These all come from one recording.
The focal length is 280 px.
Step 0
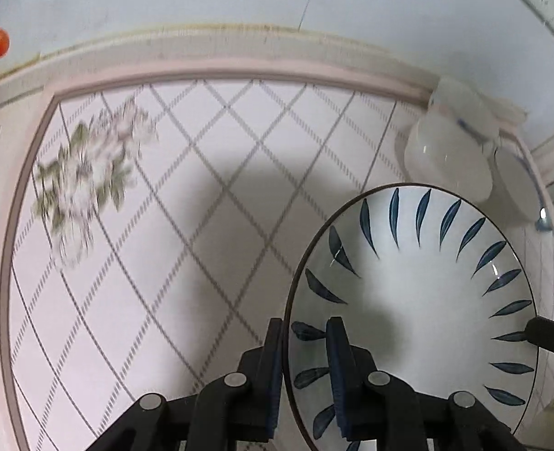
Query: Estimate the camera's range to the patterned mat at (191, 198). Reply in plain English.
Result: 0.258 m.
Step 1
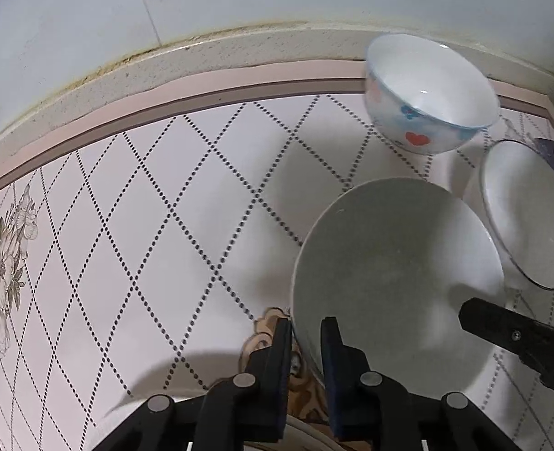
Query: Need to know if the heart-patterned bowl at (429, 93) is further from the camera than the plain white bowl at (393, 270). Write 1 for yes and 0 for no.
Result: 1
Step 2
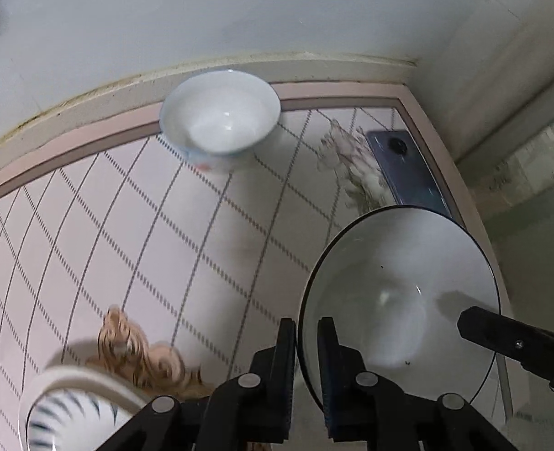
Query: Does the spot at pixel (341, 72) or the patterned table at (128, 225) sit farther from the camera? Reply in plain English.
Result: Farther: the spot at pixel (341, 72)
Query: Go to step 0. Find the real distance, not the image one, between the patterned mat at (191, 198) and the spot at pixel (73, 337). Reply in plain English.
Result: About 0.174 m, straight-line.
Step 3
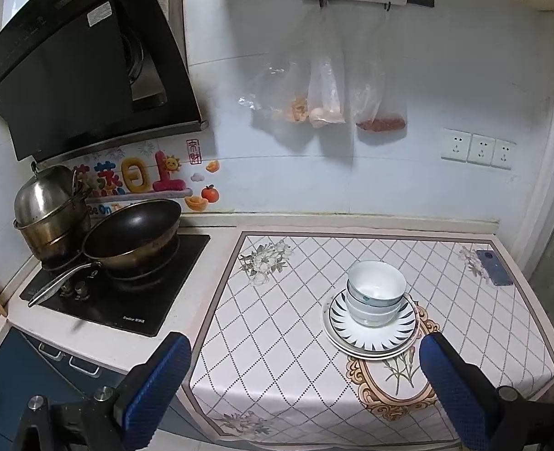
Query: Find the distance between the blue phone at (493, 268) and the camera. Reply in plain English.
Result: I'd say 0.665 m.
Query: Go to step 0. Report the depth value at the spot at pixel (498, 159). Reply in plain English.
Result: Somewhere near 0.289 m.
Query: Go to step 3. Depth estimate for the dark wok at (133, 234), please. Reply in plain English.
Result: 0.838 m from the camera.
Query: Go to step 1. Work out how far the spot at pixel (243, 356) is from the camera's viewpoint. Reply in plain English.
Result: About 0.190 m.
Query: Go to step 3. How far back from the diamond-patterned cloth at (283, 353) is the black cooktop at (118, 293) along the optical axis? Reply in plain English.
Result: I'd say 0.174 m.
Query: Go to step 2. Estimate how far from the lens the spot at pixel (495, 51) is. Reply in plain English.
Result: Maybe 0.261 m.
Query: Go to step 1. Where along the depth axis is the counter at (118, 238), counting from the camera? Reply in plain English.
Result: Estimated at 0.230 m.
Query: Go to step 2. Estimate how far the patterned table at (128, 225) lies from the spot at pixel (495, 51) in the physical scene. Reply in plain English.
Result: I'd say 0.548 m.
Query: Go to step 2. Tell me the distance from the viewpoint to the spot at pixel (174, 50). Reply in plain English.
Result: Depth: 0.301 m.
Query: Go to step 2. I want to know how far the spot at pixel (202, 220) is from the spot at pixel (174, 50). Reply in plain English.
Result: That's roughly 0.233 m.
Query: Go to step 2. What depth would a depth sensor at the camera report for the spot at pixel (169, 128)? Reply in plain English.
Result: The depth is 0.275 m.
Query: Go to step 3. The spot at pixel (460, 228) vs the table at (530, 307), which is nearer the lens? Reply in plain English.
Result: It looks like the table at (530, 307) is nearer.
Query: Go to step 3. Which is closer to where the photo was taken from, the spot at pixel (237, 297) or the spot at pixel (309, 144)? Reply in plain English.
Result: Going with the spot at pixel (237, 297).
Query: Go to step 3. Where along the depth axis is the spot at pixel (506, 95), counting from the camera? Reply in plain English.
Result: I'd estimate 0.559 m.
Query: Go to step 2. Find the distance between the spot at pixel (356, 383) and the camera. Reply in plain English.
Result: 0.064 m from the camera.
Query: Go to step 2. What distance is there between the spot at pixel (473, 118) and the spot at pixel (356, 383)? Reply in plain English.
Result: About 0.467 m, straight-line.
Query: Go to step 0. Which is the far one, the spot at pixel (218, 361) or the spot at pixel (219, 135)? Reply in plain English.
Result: The spot at pixel (219, 135) sits farther back.
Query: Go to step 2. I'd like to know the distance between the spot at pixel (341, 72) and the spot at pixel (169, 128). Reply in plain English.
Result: Just about 0.279 m.
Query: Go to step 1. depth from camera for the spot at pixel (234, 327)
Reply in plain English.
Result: It's about 0.198 m away.
